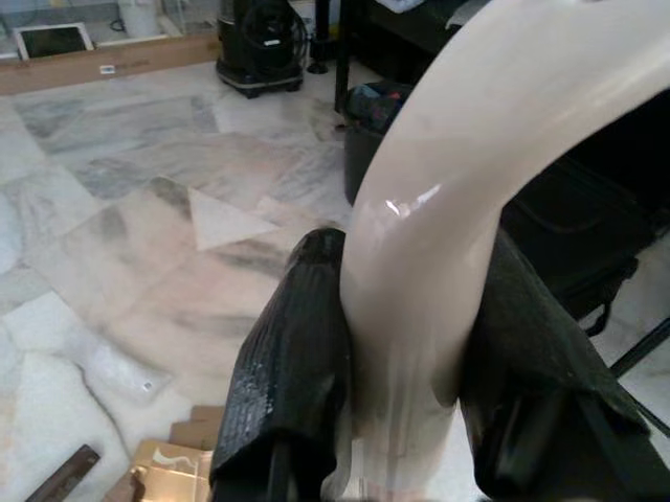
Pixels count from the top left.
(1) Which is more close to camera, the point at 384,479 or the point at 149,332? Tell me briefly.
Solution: The point at 384,479, it seems.
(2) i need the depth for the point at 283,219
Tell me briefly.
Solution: Close to 110.8 centimetres.
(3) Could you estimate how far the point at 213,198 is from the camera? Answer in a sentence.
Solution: I'd estimate 114.9 centimetres.
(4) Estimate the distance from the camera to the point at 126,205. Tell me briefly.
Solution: Looks like 110.8 centimetres.
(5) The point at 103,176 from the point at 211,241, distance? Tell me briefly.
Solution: 41.9 centimetres or so.
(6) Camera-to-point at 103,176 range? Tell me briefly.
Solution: About 118.4 centimetres.
